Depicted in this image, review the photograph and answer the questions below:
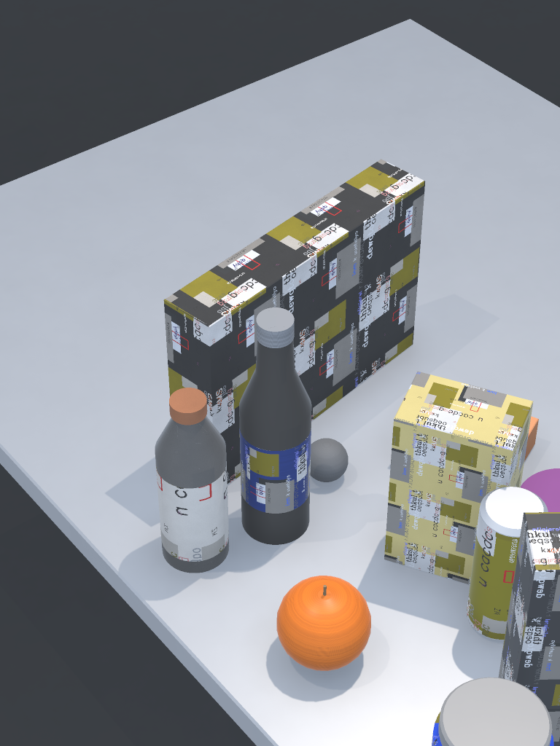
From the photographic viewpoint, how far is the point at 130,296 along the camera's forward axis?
1.617 m

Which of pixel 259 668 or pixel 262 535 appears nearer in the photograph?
pixel 259 668

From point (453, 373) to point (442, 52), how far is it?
0.610 m

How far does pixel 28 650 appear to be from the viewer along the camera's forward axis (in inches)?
82.67

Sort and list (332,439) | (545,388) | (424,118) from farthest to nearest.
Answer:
(424,118) → (545,388) → (332,439)

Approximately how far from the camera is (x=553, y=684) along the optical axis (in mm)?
1129

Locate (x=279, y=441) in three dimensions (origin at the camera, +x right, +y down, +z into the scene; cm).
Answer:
(0.0, 5.6, 127.7)

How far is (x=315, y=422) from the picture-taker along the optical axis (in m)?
1.475

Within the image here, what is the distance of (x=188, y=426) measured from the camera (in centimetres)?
124.3

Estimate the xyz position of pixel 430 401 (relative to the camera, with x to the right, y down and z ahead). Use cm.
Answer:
(12.0, 2.3, 124.9)

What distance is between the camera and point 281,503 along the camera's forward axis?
1.326m

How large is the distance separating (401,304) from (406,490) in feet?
0.899

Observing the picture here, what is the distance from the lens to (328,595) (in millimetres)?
1228

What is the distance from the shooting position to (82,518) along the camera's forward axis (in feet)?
4.541

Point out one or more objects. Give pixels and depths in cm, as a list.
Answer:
- ball (327, 460): 139.0 cm
- can (497, 557): 121.5 cm

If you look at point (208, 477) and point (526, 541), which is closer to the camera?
point (526, 541)

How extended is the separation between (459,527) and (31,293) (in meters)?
0.565

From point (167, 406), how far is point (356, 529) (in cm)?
23.6
